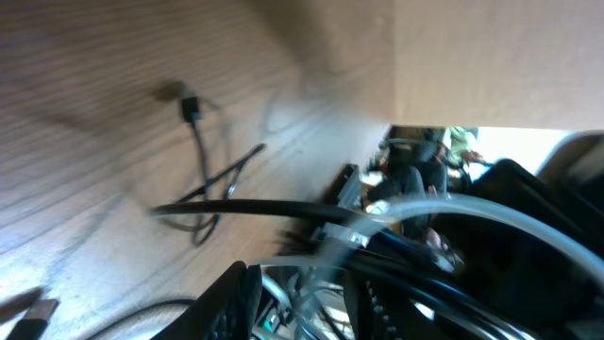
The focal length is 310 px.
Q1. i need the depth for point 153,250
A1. 9.1 in

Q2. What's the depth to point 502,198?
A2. 5.1 in

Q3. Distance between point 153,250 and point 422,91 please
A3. 30.1 in

